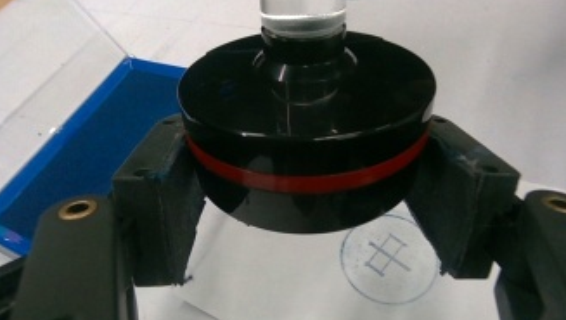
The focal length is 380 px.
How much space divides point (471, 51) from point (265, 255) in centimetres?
16.6

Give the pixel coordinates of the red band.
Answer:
(305, 180)

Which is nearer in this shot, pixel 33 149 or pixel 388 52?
pixel 388 52

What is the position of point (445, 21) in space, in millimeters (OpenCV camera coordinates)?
(103, -88, 238)

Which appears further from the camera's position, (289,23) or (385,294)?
(385,294)

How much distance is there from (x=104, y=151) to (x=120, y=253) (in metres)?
0.161

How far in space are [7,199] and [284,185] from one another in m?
0.192

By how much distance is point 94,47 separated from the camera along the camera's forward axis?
0.296 metres

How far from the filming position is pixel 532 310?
0.205 ft

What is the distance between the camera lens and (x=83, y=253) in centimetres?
5.9

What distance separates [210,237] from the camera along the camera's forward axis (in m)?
0.178

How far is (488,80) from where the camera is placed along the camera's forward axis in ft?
0.667

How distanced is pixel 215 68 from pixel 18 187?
0.563 ft

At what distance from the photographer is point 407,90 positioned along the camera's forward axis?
75 millimetres

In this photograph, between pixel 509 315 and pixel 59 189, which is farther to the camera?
pixel 59 189

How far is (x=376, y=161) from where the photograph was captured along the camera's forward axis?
69mm

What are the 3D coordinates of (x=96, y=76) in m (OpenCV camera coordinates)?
(-0.136, -0.060, 0.273)

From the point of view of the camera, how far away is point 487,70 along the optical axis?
208 mm
